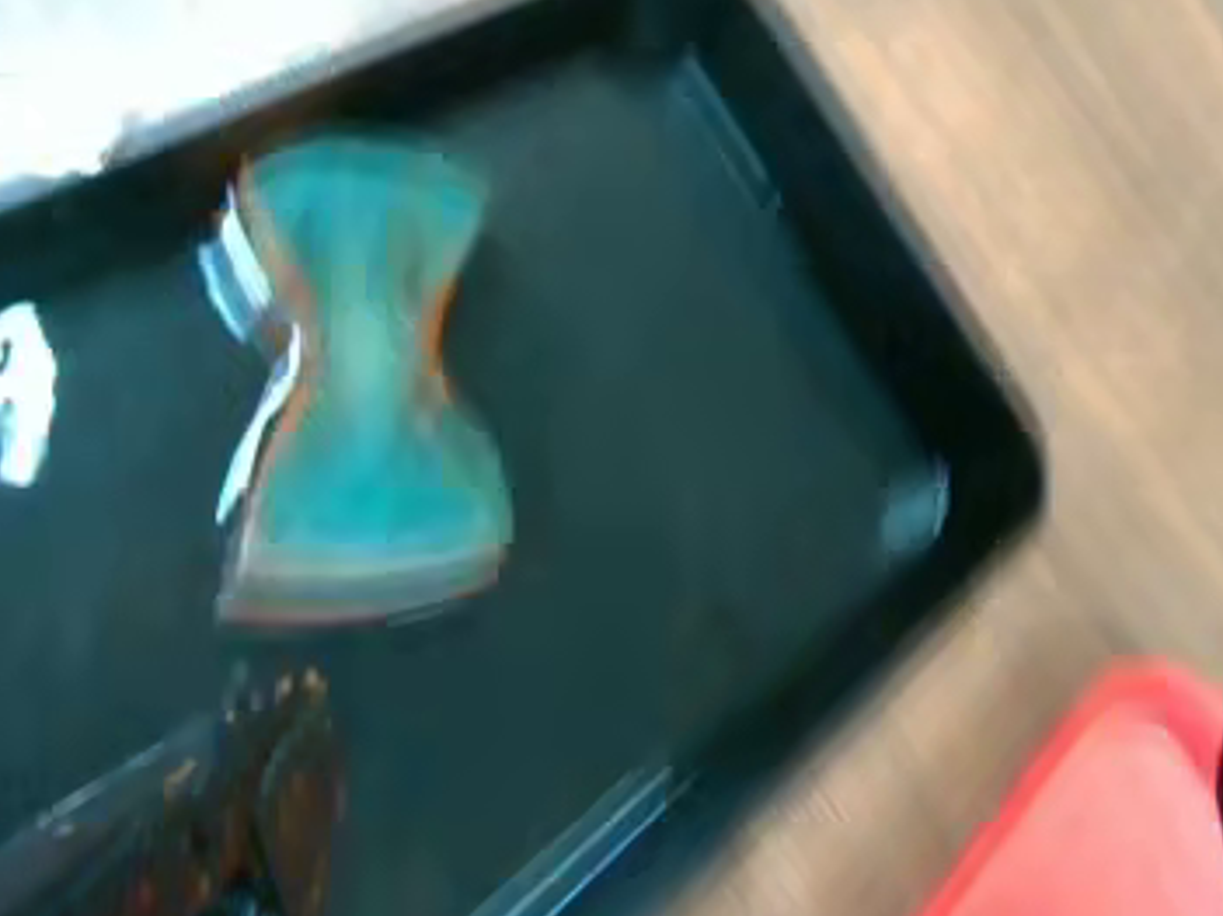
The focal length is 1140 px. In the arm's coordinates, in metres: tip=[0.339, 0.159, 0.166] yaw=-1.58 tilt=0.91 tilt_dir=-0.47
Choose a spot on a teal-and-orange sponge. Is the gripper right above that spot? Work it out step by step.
Teal-and-orange sponge: at (371, 391)
Spot straight below the gripper: (357, 727)
Offset right in the picture ≈ -0.011 m
Offset up in the picture ≈ 0.067 m
Picture right, in the arm's axes = (cos(yaw), sin(yaw)) = (cos(-1.58), sin(-1.58)) = (-0.009, -1.000)
Picture up, in the arm's axes = (-sin(yaw), cos(yaw)) = (1.000, -0.009)
Move = offset right × picture right + offset up × picture up = -0.011 × (-0.009, -1.000) + 0.067 × (1.000, -0.009) = (0.067, 0.010) m
New position = tip + move = (0.339, 0.159) + (0.067, 0.010) = (0.406, 0.169) m
Distance to move = √(0.067² + 0.010²) = 0.068 m
Lined up (within 0.02 m)? 0.068 ≥ 0.02, so no
